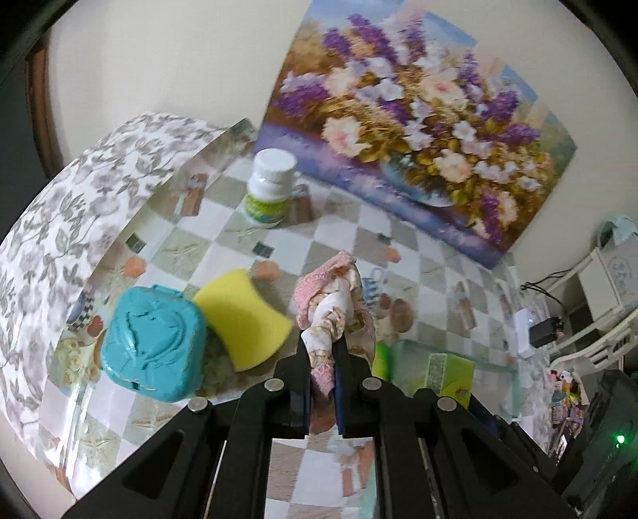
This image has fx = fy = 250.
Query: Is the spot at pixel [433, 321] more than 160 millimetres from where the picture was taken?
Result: yes
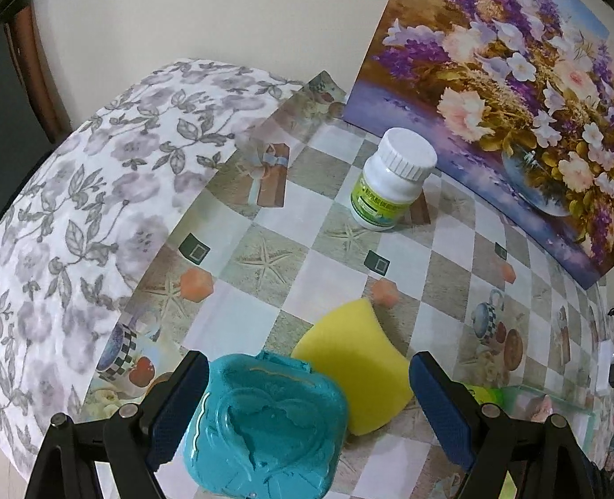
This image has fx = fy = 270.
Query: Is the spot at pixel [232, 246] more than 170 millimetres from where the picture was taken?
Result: yes
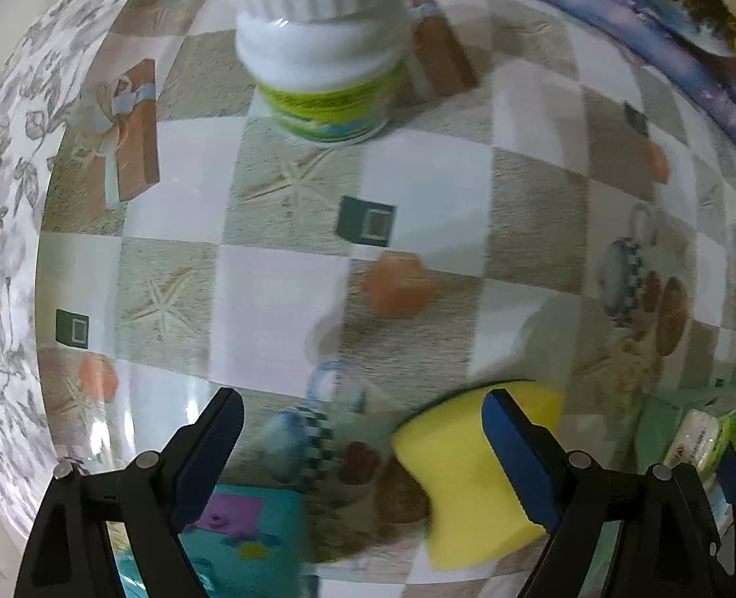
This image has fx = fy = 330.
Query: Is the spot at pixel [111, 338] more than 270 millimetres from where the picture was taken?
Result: no
